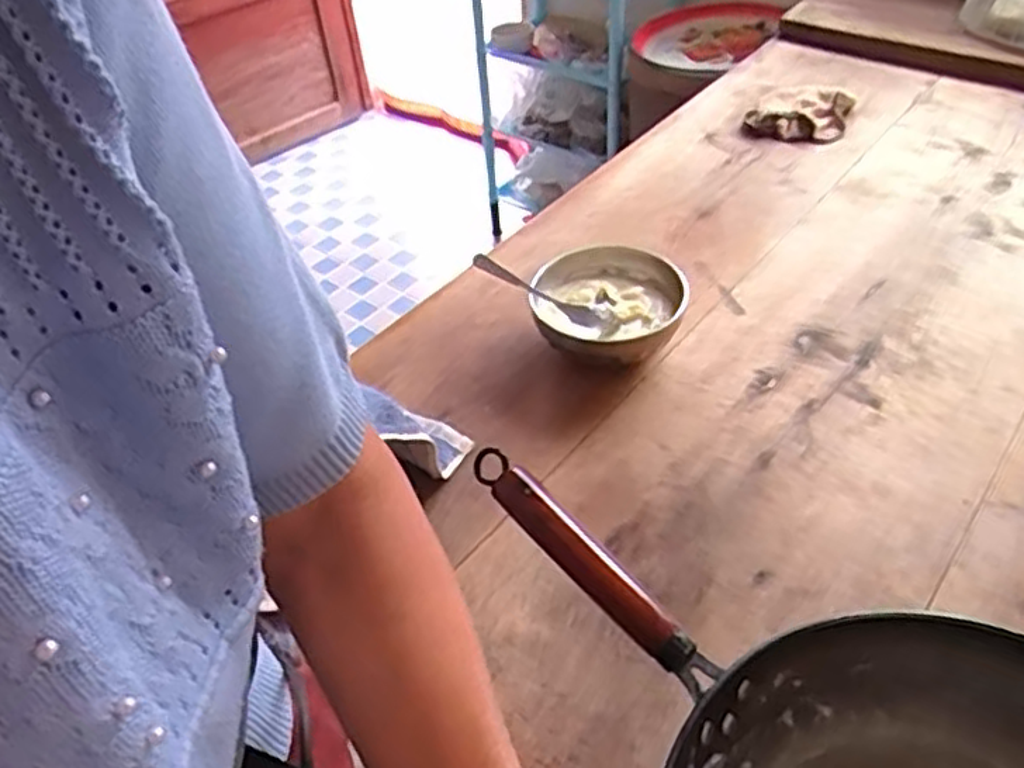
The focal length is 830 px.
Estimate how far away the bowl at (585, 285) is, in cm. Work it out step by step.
Edge pixels: (527, 302), (689, 302)
True size across the view ~ 16.7 cm
Apparent size = 689 - 527 = 162 px
Depth = focal length * true size / apparent size = 830 * 16.7 / 162 = 85.6 cm
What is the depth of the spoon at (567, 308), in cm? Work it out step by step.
Edge pixels: (472, 260), (602, 325)
True size across the view ~ 14.5 cm
Apparent size = sqrt((602 - 472)**2 + (325 - 260)**2) = 145 px
Depth = focal length * true size / apparent size = 830 * 14.5 / 145 = 83.0 cm
